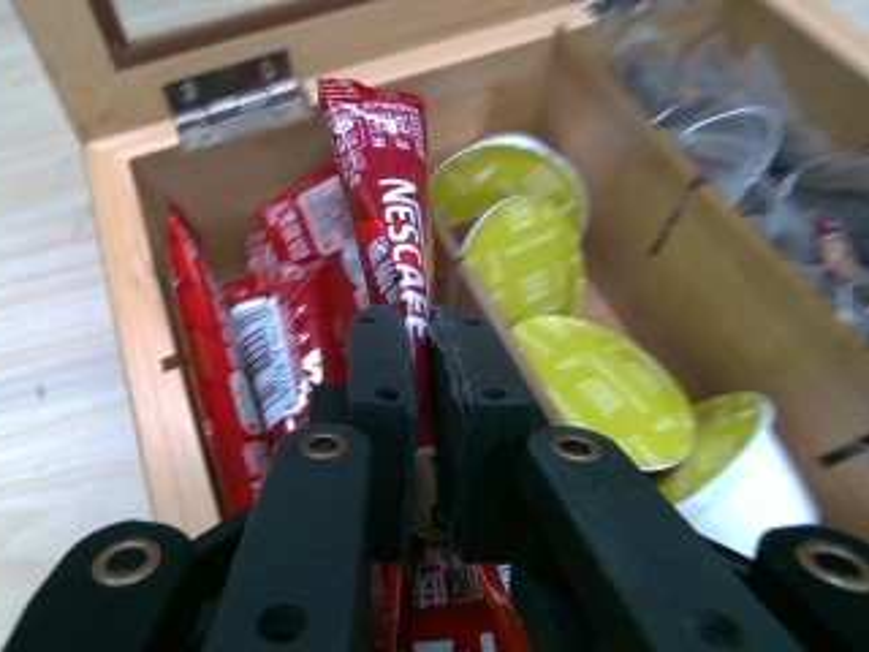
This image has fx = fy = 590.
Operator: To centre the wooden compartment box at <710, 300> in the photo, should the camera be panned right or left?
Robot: Right
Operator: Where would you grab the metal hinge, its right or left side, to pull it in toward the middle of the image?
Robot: Right
